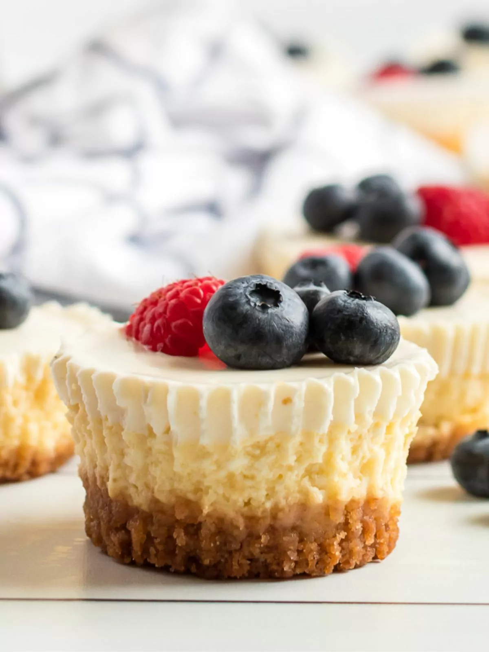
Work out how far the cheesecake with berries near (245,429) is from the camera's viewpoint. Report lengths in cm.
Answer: 24.3
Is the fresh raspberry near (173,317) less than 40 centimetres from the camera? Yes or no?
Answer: Yes.
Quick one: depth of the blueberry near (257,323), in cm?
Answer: 24.7
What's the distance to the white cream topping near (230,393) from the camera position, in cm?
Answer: 24.1
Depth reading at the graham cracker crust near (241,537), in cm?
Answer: 24.8
